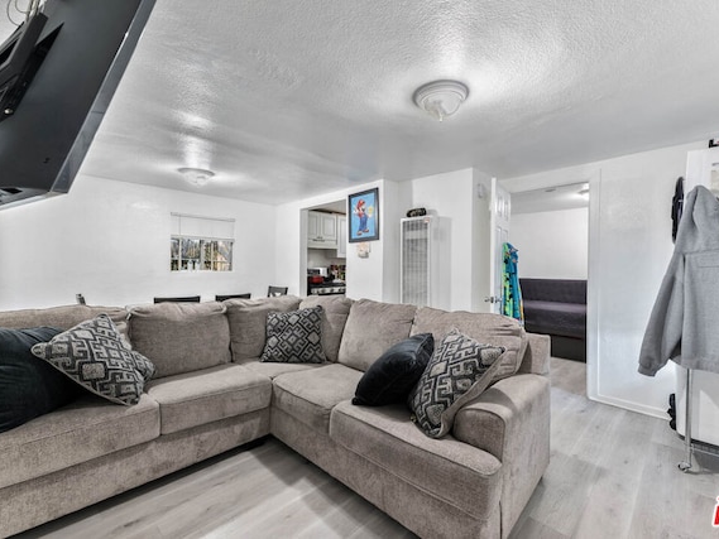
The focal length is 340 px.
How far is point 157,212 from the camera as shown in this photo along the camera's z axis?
4694 millimetres

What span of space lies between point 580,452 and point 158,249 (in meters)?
5.17

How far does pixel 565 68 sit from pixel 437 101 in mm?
674

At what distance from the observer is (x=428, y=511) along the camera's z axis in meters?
1.43

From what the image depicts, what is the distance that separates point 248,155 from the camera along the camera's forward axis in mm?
3341

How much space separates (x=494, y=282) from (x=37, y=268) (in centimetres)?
492

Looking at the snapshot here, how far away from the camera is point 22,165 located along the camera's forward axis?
0.58 metres

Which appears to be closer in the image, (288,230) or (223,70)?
(223,70)

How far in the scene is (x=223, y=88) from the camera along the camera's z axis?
2.06 meters

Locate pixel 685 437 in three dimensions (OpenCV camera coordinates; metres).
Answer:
(2.17, 1.11, 2.17)

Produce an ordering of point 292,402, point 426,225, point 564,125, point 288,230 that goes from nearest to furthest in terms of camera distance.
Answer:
1. point 292,402
2. point 564,125
3. point 426,225
4. point 288,230

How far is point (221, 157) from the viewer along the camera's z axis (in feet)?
11.1

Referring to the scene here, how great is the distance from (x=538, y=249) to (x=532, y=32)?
563 centimetres

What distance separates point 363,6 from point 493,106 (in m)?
1.20

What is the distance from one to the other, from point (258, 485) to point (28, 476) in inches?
40.0

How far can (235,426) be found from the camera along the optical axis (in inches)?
85.9

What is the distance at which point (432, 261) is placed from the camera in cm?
386

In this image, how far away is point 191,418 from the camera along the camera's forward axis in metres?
1.97

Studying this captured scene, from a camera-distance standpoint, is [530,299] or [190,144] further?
[530,299]

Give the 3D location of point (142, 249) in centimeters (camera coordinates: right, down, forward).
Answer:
(-290, -27, 460)

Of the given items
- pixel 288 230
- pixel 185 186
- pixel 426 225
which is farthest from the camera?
pixel 288 230

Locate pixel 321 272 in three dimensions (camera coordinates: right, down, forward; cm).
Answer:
(-73, 5, 661)

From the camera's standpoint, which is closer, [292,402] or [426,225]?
[292,402]
